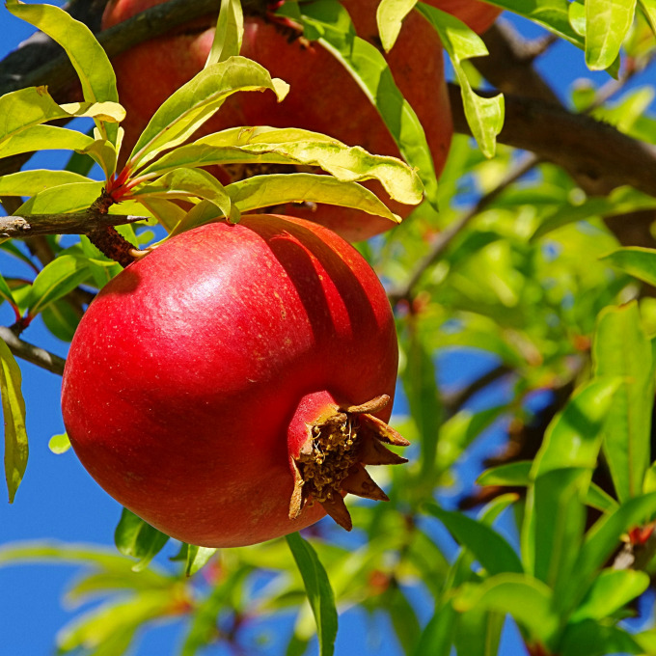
**Question:** Which of pixel (266, 24) and the pomegranate at (236, 380) is at the front, depth-wise? Answer in a sentence.
**Answer:** The pomegranate at (236, 380) is in front.

**Question:** depth of pixel (293, 287)
Tell me briefly.
**Answer:** About 363 mm.

**Question:** How far from the camera would you say the green leaf at (299, 155) is? Answer in a sentence.
**Answer:** It's roughly 368 mm from the lens.

**Question:** Estimate how far from the lens pixel (338, 480) is. Answer in a sentence.
**Answer:** Pixel (338, 480) sits about 386 mm away.

**Question:** Distance of the pomegranate calyx at (342, 458) from the lens? Answer in a sentence.
**Answer:** It's roughly 382 mm from the lens.

**Question:** Tell me the distance from the camera to pixel (250, 464). Answer in a sentence.
**Answer:** That's 368 mm.

